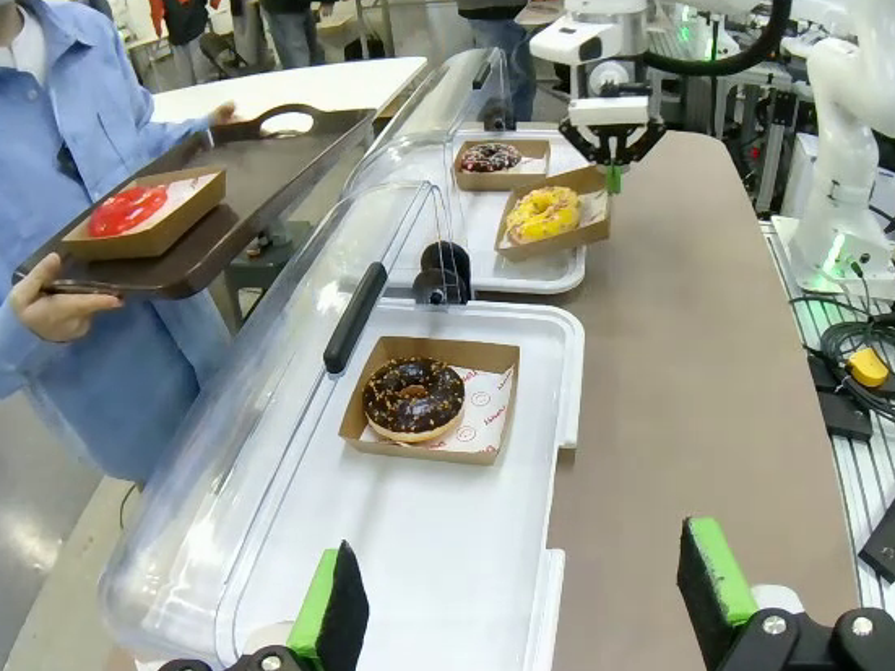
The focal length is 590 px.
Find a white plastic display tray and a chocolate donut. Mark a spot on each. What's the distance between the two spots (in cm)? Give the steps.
White plastic display tray: at (447, 536), depth ≈ 45.3 cm
Chocolate donut: at (415, 393), depth ≈ 54.3 cm
Offset across the image ≈ 11.5 cm
Depth offset = 54.3 - 45.3 = 9.0 cm
Total distance = √(offset across the image² + depth offset²) = √(11.5² + 9.0²) = 14.6 cm
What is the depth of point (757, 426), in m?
0.553
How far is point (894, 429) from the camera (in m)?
0.669
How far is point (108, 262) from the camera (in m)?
0.420
